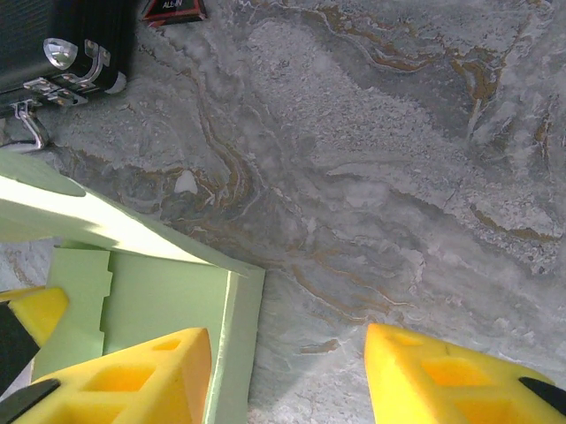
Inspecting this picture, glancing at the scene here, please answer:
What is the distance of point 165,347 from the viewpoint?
0.079 meters

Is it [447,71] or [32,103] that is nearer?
[447,71]

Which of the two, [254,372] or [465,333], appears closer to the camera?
[465,333]

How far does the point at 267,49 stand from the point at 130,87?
5.25 inches

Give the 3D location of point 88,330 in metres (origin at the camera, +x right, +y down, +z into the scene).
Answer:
(-0.139, 0.084, 0.244)

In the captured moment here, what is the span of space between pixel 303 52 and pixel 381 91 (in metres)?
0.063

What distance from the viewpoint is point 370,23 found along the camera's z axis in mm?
214

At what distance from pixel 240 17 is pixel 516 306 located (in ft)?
0.843

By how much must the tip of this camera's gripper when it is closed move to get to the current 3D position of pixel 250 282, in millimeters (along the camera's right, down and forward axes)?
(-21, 5, 109)

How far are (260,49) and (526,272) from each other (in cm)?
21.4

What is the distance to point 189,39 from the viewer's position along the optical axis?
0.276 metres

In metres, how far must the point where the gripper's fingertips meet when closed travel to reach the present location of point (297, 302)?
0.117

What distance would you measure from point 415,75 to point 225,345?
18.5 cm

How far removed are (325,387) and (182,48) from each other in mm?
269

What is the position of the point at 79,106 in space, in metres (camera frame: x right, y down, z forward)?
(-0.194, -0.101, 0.324)

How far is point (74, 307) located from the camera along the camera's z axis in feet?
0.783

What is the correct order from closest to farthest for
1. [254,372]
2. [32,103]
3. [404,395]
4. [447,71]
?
[404,395] → [447,71] → [254,372] → [32,103]

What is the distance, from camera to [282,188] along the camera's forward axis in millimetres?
223

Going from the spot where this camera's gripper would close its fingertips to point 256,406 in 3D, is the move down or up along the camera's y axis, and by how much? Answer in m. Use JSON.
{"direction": "down", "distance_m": 0.084}

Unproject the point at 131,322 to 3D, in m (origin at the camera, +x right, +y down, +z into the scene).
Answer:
(-0.113, 0.082, 0.255)

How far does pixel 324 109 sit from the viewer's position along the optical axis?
0.219 metres

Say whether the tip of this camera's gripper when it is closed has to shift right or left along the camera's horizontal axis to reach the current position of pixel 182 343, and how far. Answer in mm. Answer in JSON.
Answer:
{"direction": "left", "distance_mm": 25}

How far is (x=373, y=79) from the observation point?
0.208 m

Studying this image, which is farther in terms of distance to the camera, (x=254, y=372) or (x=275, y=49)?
(x=275, y=49)

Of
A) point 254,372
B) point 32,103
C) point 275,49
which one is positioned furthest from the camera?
point 32,103

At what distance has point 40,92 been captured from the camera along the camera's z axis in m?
0.284

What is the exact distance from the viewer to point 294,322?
0.682ft
